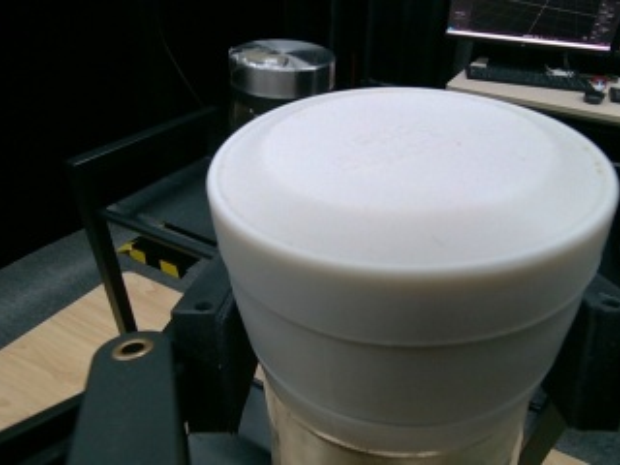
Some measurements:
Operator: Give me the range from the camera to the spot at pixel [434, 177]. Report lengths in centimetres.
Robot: Maybe 6.1cm.
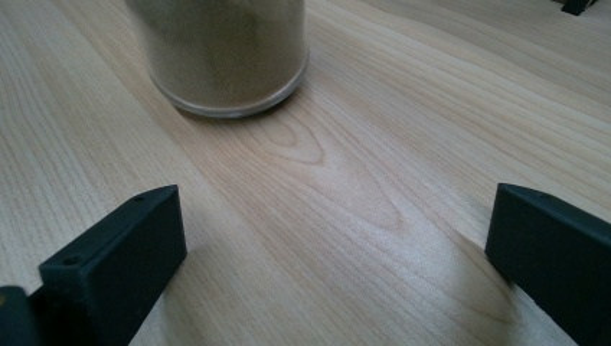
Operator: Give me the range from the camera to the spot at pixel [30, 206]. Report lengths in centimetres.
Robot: Maybe 12.3cm.
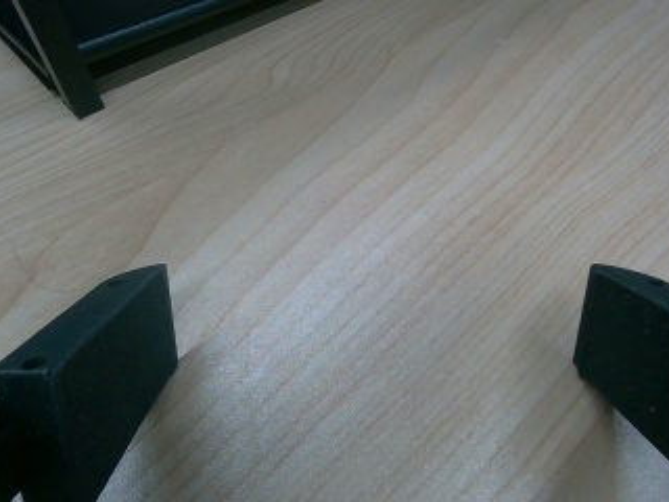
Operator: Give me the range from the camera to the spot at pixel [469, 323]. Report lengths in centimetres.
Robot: Maybe 7.7cm.
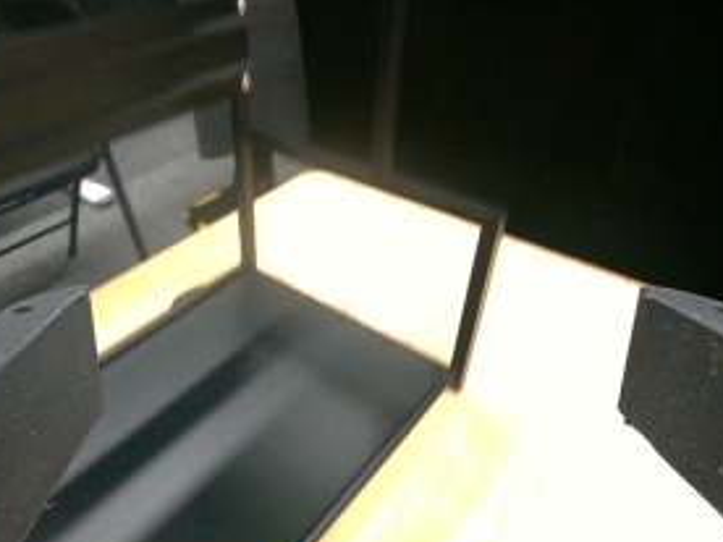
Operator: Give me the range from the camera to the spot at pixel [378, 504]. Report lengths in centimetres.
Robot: Maybe 29.5cm.
